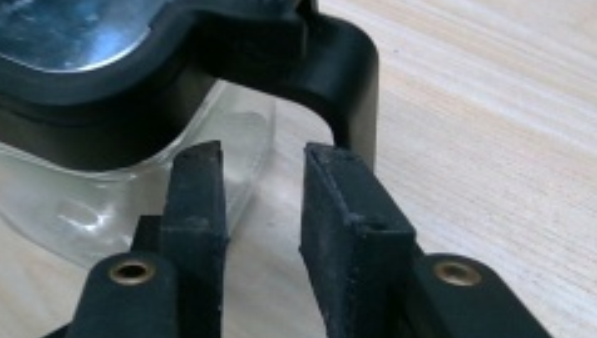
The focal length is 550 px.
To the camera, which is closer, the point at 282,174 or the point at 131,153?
the point at 131,153

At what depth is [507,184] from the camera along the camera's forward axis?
173 mm

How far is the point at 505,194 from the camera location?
171mm

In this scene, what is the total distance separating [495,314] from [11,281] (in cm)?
13.2

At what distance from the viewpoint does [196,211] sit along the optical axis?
2.99 inches

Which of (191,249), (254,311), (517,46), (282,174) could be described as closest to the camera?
(191,249)

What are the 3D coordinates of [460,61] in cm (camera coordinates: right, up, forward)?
(5.5, 3.7, 19.8)

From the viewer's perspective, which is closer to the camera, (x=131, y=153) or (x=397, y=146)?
(x=131, y=153)

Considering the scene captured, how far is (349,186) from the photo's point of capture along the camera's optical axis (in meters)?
0.084

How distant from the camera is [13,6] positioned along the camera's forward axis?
0.089 m

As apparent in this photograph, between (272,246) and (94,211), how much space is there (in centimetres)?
5.5

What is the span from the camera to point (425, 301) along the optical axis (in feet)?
0.230

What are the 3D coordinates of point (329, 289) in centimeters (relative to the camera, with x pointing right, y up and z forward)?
(0.4, -1.8, 8.4)

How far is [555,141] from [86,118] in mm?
149

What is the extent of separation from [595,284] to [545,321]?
18mm

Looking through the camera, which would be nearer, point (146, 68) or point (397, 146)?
point (146, 68)

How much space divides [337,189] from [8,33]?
0.061m

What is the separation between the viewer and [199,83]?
0.082 meters

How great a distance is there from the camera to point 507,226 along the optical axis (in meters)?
0.165

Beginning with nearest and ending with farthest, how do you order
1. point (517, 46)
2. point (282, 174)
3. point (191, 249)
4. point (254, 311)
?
point (191, 249)
point (254, 311)
point (282, 174)
point (517, 46)

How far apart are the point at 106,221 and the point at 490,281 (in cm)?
11.7

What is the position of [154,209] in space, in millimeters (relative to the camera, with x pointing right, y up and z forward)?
(-43, -12, 158)

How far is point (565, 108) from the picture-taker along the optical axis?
0.188 m
